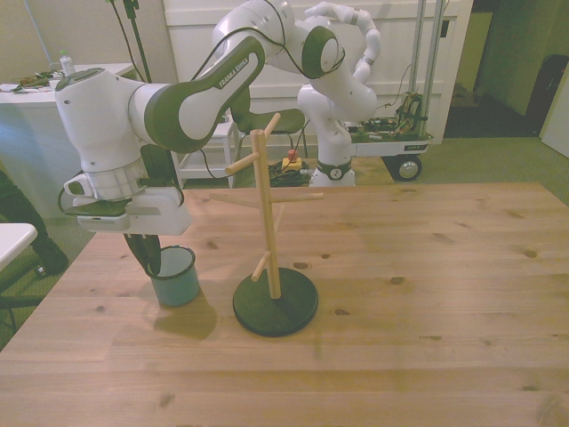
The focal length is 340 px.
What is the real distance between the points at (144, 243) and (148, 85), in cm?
25.8
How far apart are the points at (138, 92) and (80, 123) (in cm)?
9.7
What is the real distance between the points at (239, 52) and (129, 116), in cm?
19.8
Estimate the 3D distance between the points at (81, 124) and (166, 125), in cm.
11.3
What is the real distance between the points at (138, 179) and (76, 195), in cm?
12.0
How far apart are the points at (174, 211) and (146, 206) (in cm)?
5.0
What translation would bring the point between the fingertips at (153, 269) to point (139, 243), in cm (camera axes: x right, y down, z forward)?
-1.3, -5.3, -3.2
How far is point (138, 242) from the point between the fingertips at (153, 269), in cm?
6.6
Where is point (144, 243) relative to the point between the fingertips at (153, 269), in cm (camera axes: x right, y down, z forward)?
0.2, -5.4, -4.7
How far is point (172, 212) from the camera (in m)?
0.53
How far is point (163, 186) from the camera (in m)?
0.53
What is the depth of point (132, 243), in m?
0.60
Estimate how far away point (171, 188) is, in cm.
52.9
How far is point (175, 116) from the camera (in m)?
0.46
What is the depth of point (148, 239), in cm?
58.8
